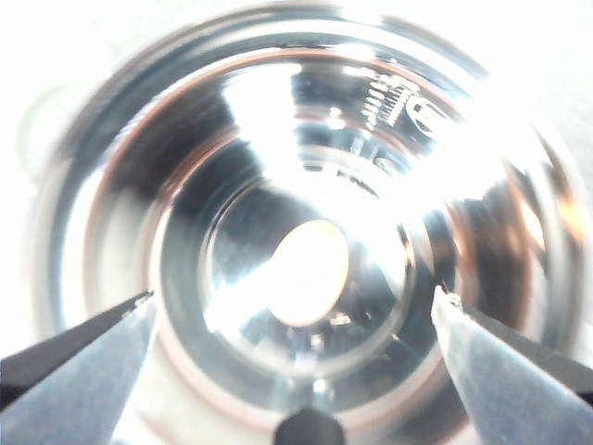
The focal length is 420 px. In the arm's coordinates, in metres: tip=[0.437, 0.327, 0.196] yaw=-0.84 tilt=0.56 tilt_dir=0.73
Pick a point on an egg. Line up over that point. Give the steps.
Egg: pixel (310, 272)
Where the gripper would land: (302, 302)
Offset right in the image: about 0.006 m
Offset up in the image: about 0.020 m
Image right, in the arm's axes = (cos(yaw), sin(yaw)) = (cos(-0.84), sin(-0.84)) = (0.667, -0.745)
Image up, in the arm's axes = (-sin(yaw), cos(yaw)) = (0.745, 0.667)
Move = offset right * image right + offset up * image up = 0.006 * (0.667, -0.745) + 0.020 * (0.745, 0.667) = (0.019, 0.009) m
Goal = tip + move = (0.437, 0.327) + (0.019, 0.009) = (0.456, 0.336) m
Distance to move = sqrt(0.019^2 + 0.009^2) = 0.021 m
Lined up before the move (within 0.02 m)? 0.021 >= 0.02, so no
